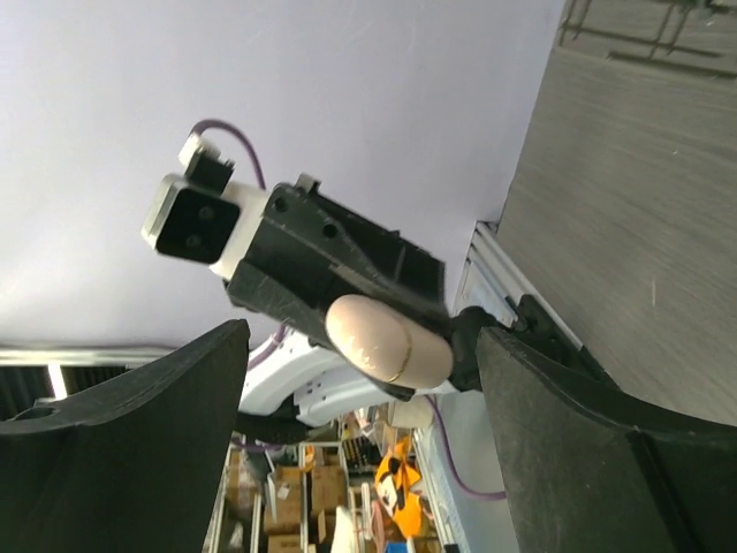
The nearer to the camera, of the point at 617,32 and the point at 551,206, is the point at 617,32.
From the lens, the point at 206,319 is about 788 mm away.
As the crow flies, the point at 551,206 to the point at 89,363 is 767 mm.
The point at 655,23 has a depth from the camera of 415 mm.
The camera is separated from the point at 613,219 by 460 mm.
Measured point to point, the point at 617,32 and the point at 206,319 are 714 mm apart.
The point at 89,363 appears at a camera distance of 757 mm.
